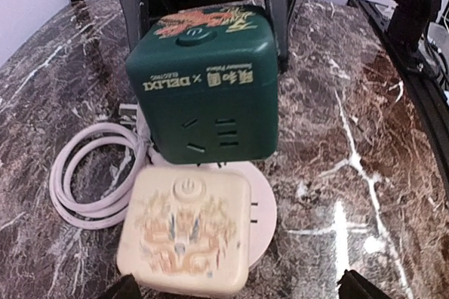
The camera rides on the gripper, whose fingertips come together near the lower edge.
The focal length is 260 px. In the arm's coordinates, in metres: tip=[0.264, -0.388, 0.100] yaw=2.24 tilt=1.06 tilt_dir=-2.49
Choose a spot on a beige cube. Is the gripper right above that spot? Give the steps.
Beige cube: pixel (185, 241)
Going straight down, the gripper lands at: (241, 290)
Error right in the picture ≈ -0.023 m
Error up in the picture ≈ 0.019 m
Picture right, in the arm's axes = (cos(yaw), sin(yaw)) = (cos(2.24), sin(2.24)) = (-0.620, 0.784)
Picture up, in the arm's axes = (-sin(yaw), cos(yaw)) = (-0.784, -0.620)
Move = error right * picture right + error up * picture up = -0.023 * (-0.620, 0.784) + 0.019 * (-0.784, -0.620) = (-0.001, -0.030) m
Target = tip + move = (0.264, -0.388) + (-0.001, -0.030) = (0.263, -0.418) m
Length of the move = sqrt((-0.001)^2 + (-0.030)^2) = 0.030 m
Lined up (within 0.02 m)? 0.030 >= 0.02, so no
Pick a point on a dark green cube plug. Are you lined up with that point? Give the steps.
Dark green cube plug: pixel (201, 69)
Going straight down, the gripper lands at: (241, 290)
Error right in the picture ≈ -0.014 m
Error up in the picture ≈ 0.058 m
Picture right, in the arm's axes = (cos(yaw), sin(yaw)) = (cos(2.24), sin(2.24)) = (-0.620, 0.784)
Picture up, in the arm's axes = (-sin(yaw), cos(yaw)) = (-0.784, -0.620)
Move = error right * picture right + error up * picture up = -0.014 * (-0.620, 0.784) + 0.058 * (-0.784, -0.620) = (-0.037, -0.047) m
Target = tip + move = (0.264, -0.388) + (-0.037, -0.047) = (0.227, -0.435) m
Length of the move = sqrt((-0.037)^2 + (-0.047)^2) = 0.060 m
Lined up (within 0.02 m)? 0.060 >= 0.02, so no
